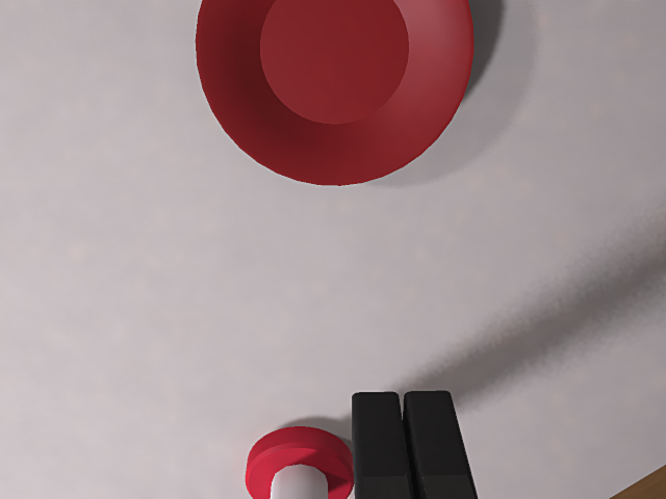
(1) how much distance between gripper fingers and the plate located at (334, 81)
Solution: 28.9 cm
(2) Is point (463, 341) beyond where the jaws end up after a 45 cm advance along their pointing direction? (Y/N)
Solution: N
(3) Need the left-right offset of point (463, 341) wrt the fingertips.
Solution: 8.9 cm to the right
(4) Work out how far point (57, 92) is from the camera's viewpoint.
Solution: 36.3 cm
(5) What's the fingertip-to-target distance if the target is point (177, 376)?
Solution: 40.2 cm
